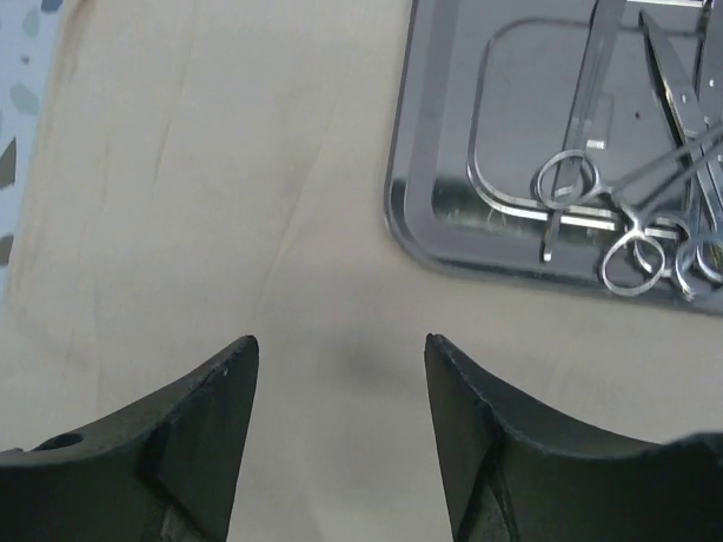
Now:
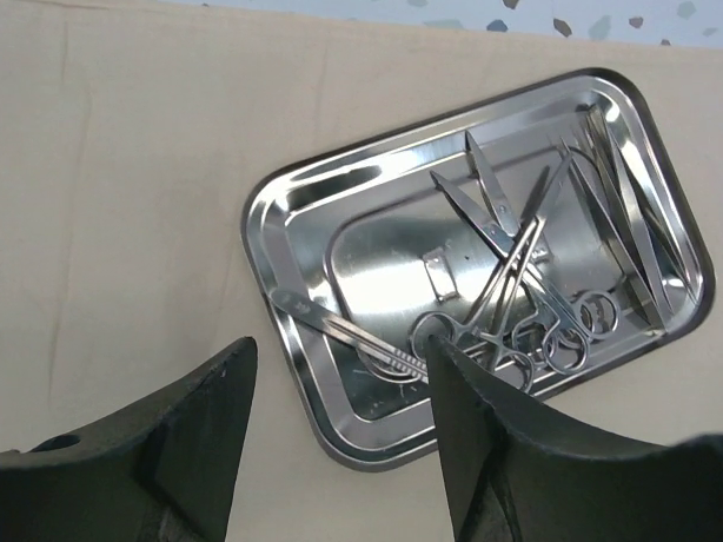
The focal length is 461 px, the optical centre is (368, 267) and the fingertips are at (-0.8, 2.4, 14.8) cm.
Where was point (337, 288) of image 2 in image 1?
[480, 90]
